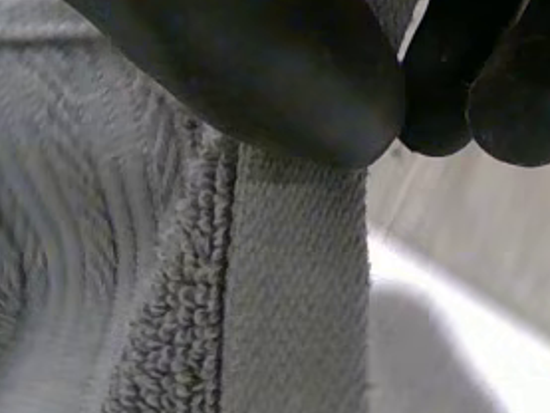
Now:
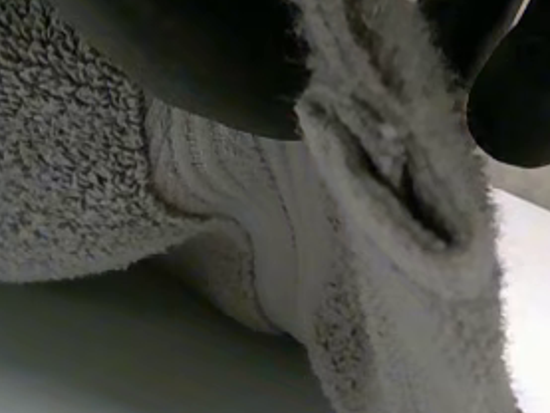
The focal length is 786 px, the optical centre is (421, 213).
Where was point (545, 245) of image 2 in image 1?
out of view
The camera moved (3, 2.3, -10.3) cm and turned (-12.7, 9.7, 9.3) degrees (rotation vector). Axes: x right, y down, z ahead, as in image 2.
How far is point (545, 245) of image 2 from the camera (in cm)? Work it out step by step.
Same point in image 1: out of view, so can't triangulate
Estimated depth ≈ 60.0 cm
